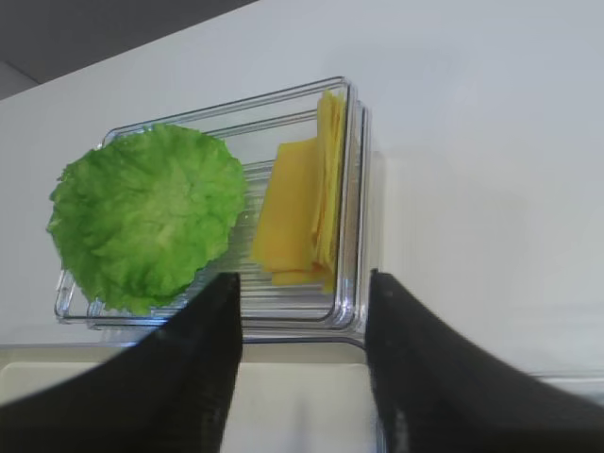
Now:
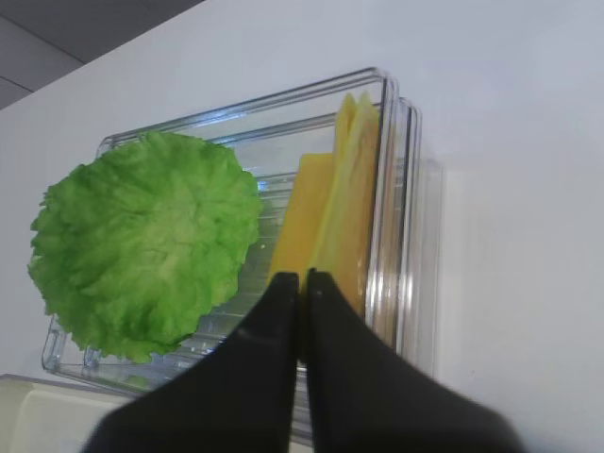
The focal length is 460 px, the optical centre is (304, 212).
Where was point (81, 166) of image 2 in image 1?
[92, 151]
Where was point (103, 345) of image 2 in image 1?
[107, 300]
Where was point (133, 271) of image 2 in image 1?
[134, 238]
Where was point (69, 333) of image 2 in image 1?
[79, 288]
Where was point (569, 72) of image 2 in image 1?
[472, 91]
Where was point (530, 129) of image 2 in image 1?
[446, 130]
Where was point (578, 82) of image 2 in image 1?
[478, 98]
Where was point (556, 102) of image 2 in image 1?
[463, 112]
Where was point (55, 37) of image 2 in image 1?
[6, 54]
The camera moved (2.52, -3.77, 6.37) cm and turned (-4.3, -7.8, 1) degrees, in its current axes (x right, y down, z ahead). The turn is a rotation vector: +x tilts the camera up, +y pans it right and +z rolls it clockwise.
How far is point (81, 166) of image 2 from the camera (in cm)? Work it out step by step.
In image 1: (92, 151)
Lens distortion: small
With the camera's turn undone = (92, 151) rotated by (4.3, 7.8, -1) degrees = (161, 123)
Shift in x = 161 - 81 = 80 px
Pixels from centre = 161 - 304 = -143 px
Depth = (focal length * move right - pixels from centre * move ahead) / shift = (460 * 2.52 - (-143) * 6.37) / 80 = (1159.2 - (-910.91)) / 80 = 2070.11 / 80 = 25.9 cm
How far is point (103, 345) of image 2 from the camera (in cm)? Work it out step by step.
In image 1: (107, 300)
Lens distortion: small
With the camera's turn undone = (107, 300) rotated by (4.3, 7.8, -1) degrees = (180, 264)
Shift in y = 264 - 345 = -81 px
Pixels from centre = 264 - 212 = 52 px
Depth = (focal length * move down - pixels from centre * move ahead) / shift = (460 * (-3.77) - 52 * 6.37) / (-81) = (-1734.2 - 331.24) / (-81) = -2065.44 / (-81) = 25.5 cm
